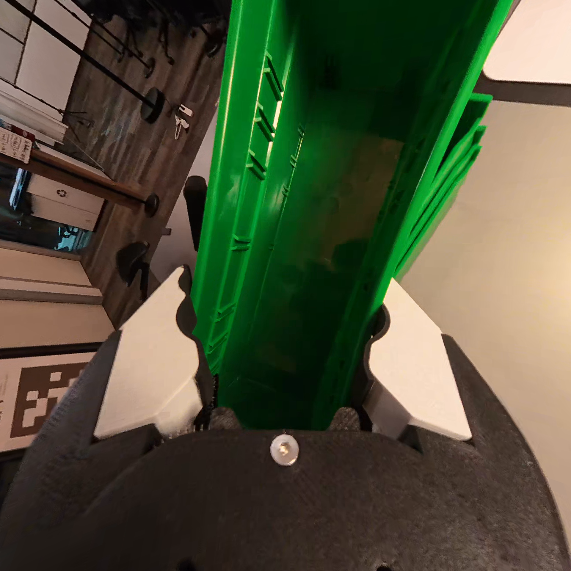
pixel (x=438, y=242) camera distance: 31.5 centimetres
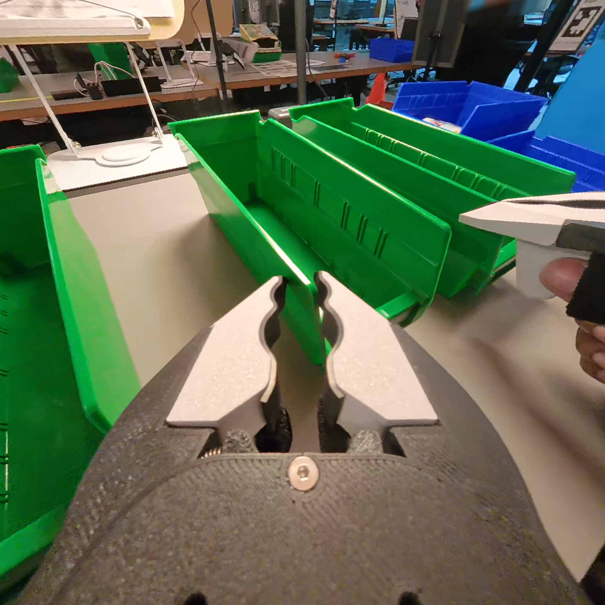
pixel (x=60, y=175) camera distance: 39.6 centimetres
